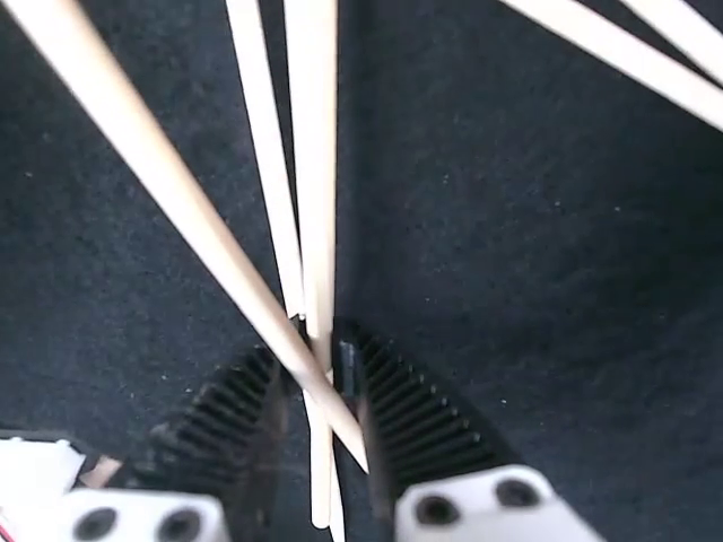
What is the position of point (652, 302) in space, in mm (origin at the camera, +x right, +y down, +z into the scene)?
(76, 10, 131)

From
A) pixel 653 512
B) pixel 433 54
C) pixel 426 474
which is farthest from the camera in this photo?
pixel 653 512

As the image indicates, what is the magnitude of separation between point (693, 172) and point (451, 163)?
5.4 centimetres

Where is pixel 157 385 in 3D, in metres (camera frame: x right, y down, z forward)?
(-0.059, 0.037, 0.155)

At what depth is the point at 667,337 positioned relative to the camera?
0.136 meters

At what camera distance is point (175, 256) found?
0.433 ft

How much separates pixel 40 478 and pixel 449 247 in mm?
158

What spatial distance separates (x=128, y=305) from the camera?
0.140 m

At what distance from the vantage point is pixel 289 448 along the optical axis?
16.6 centimetres

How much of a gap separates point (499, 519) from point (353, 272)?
0.071 m

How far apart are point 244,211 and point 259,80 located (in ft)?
0.102

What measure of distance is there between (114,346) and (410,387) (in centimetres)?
9.1

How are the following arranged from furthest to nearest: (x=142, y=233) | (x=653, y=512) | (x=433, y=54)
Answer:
1. (x=653, y=512)
2. (x=142, y=233)
3. (x=433, y=54)

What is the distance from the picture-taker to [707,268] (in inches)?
4.95

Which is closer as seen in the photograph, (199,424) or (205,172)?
(199,424)

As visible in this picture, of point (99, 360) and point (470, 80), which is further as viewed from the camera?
point (99, 360)

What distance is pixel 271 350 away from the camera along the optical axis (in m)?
0.115

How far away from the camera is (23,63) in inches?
4.33

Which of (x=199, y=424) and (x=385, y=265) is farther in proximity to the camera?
(x=385, y=265)

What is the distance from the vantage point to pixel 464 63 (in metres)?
0.106

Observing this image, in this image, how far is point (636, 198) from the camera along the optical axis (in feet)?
0.387

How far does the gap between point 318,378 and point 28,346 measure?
9.0 centimetres

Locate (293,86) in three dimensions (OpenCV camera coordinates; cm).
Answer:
(-1.3, -3.7, 10.9)
